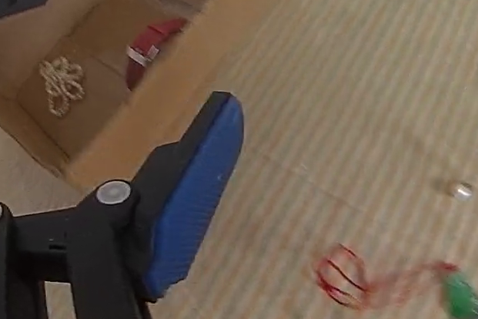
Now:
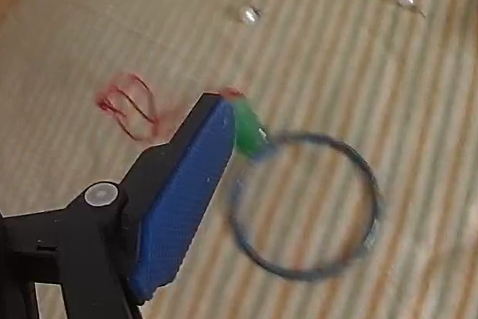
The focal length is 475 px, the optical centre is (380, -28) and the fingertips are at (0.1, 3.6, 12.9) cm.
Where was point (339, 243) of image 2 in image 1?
out of view
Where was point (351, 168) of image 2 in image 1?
out of view
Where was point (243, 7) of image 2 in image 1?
[453, 182]
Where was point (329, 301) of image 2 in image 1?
out of view
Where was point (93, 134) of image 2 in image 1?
[291, 298]
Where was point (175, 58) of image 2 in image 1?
[384, 229]
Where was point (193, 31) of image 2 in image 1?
[401, 203]
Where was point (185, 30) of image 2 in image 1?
[392, 201]
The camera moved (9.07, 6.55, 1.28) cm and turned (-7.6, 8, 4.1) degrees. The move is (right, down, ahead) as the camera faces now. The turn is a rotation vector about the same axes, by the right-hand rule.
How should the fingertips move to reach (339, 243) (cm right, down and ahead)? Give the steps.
Match in image 1: out of view, so can't triangulate
Estimated depth ≈ 18.7 cm
Right of the camera ≈ -1.9 cm
Down from the camera ≈ 12.2 cm
From the fingertips = (right, down, depth) − fingertips = (-1.9, 12.2, 18.7) − (0.1, 3.6, 12.9) = (-2.0, 8.6, 5.8) cm
Between the fingers? no
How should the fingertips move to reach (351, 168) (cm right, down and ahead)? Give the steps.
Match in image 1: out of view, so can't triangulate
Estimated depth ≈ 20.8 cm
Right of the camera ≈ -1.4 cm
Down from the camera ≈ 9.2 cm
From the fingertips = (right, down, depth) − fingertips = (-1.4, 9.2, 20.8) − (0.1, 3.6, 12.9) = (-1.5, 5.6, 7.9) cm
Between the fingers? no
